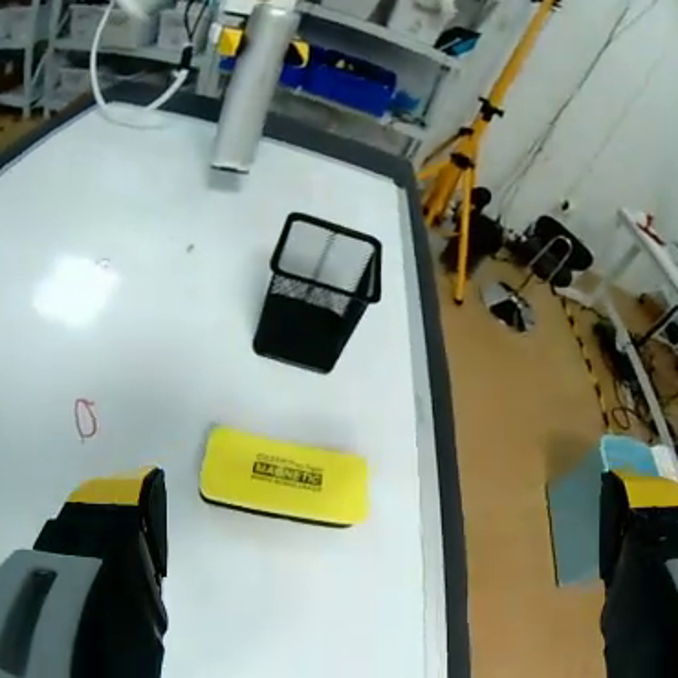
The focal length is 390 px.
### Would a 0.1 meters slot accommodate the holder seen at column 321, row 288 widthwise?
yes

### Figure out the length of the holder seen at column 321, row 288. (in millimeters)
120 millimeters

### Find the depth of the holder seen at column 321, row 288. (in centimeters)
25.5 centimeters

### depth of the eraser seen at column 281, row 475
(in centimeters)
22.4 centimeters

